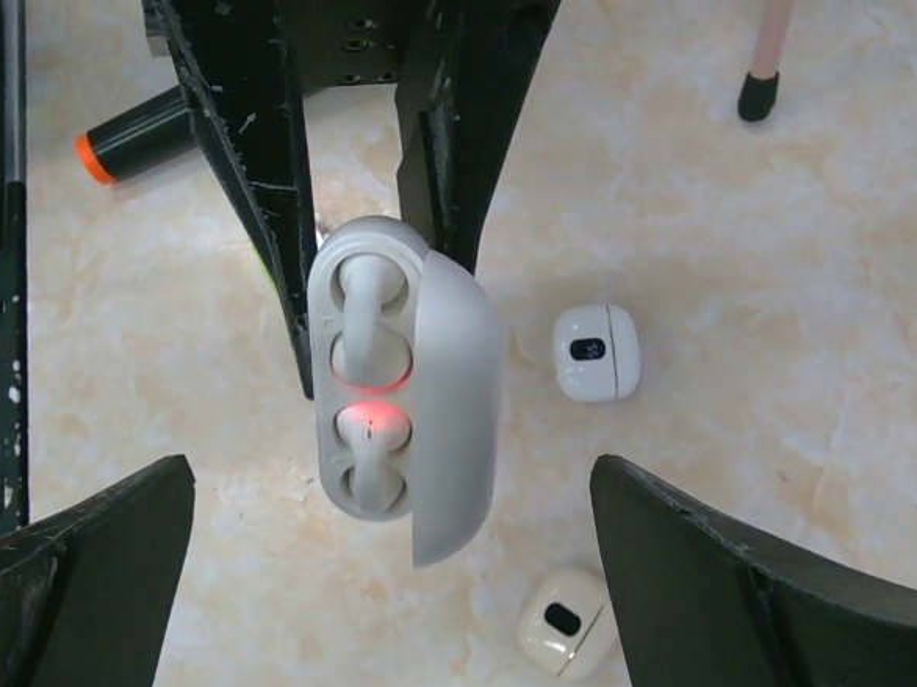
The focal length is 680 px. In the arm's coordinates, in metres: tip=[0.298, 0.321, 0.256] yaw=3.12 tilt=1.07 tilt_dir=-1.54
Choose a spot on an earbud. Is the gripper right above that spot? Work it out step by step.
Earbud: at (370, 423)
Going straight down, the gripper lands at: (392, 473)
Offset right in the image ≈ -0.003 m
Offset up in the image ≈ 0.008 m
Image right, in the arm's axes = (cos(yaw), sin(yaw)) = (cos(3.12), sin(3.12)) = (-1.000, 0.022)
Image up, in the arm's axes = (-sin(yaw), cos(yaw)) = (-0.022, -1.000)
Move = offset right * image right + offset up * image up = -0.003 * (-1.000, 0.022) + 0.008 * (-0.022, -1.000) = (0.003, -0.008) m
Target = tip + move = (0.298, 0.321) + (0.003, -0.008) = (0.301, 0.313) m
Distance to move = sqrt(0.003^2 + (-0.008)^2) = 0.009 m
Lined up (within 0.02 m)? 0.009 < 0.02, so yes
